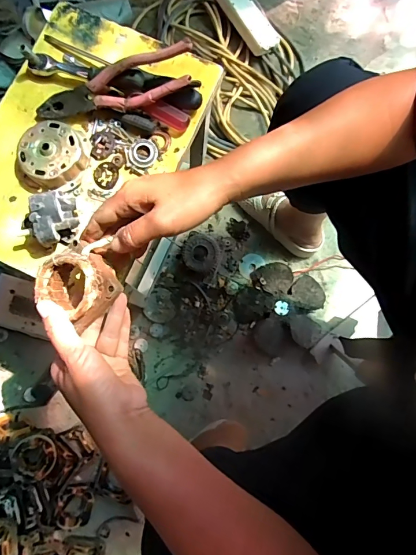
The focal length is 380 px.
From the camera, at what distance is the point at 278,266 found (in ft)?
2.751

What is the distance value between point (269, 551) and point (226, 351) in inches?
21.07

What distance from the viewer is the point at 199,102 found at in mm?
434

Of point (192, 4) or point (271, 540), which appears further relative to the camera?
point (192, 4)

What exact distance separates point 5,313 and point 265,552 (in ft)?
2.191

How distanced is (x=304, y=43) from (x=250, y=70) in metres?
0.172

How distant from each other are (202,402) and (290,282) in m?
0.319

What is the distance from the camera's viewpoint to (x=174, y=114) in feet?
1.431

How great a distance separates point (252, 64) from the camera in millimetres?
920

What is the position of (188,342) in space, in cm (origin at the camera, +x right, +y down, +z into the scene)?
(-4.4, 14.1, 85.0)

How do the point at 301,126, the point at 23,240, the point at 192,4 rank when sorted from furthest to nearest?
the point at 192,4
the point at 23,240
the point at 301,126

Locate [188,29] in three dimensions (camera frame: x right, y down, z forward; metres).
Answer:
(-0.048, -0.603, 0.889)

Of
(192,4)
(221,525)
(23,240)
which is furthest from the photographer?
(192,4)

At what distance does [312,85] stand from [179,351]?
0.595 m

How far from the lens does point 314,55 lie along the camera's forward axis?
94.0 centimetres

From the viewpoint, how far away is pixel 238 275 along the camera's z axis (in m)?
0.866

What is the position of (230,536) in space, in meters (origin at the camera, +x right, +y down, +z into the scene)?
(0.017, 0.193, 0.301)

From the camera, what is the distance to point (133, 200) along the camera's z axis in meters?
0.327

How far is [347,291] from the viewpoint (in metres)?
0.857

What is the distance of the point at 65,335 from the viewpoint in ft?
1.077

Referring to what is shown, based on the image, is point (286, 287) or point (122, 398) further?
point (286, 287)

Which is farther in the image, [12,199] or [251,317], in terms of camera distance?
[251,317]

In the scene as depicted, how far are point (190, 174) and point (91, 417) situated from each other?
8.55 inches
